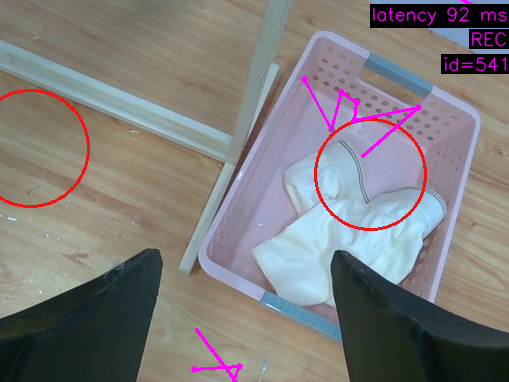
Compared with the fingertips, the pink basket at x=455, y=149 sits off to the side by 0.23 m to the right.
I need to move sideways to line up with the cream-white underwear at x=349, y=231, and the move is 0.09 m to the right.
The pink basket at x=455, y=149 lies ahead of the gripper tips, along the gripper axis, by 0.25 m.
